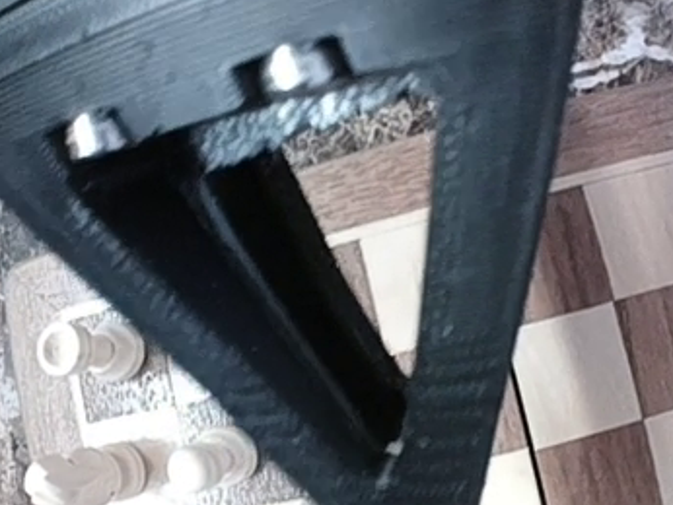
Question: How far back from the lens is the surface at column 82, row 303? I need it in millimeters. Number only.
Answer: 186

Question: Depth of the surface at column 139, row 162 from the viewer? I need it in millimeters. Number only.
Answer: 72

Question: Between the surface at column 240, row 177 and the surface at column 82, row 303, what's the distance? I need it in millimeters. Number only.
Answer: 118

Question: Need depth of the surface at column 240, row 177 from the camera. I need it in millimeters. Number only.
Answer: 88

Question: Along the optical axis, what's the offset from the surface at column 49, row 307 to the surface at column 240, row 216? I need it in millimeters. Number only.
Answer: -104

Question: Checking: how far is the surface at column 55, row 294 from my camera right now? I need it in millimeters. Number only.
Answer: 189

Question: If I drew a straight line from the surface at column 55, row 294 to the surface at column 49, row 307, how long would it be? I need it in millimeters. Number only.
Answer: 5

